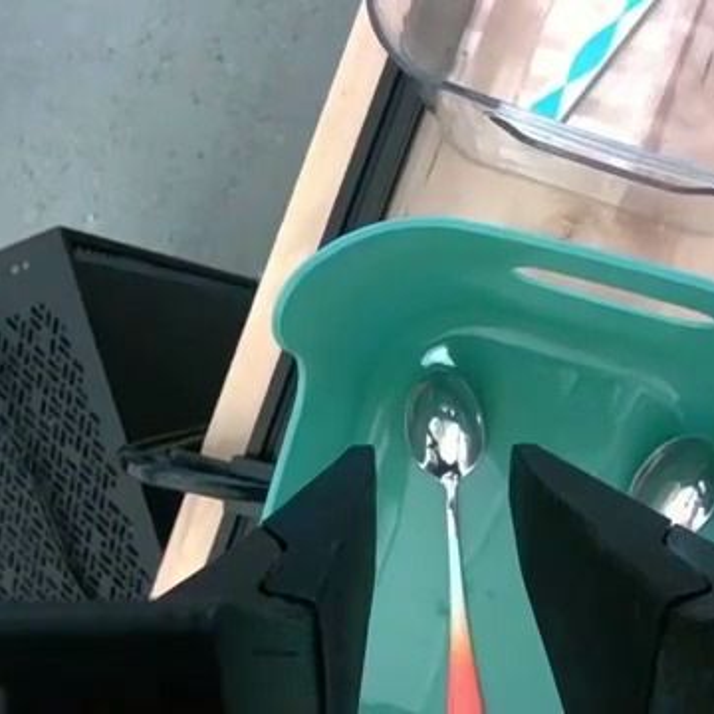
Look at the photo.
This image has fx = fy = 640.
**How far away along the pointing direction is the spoon at (677, 484) from the gripper fingertips?
a: 7.3 cm
b: 12.1 cm**
b

**Vertically, in the tool's frame, how far is it from the tool tip's line to the spoon at (677, 484)?
a: 7.3 cm up
b: 7.3 cm down**
b

**how much do we shift the wrist sideways to center the fingers on the spoon at (677, 484)
a: 10.2 cm right
b: 10.2 cm left**
a

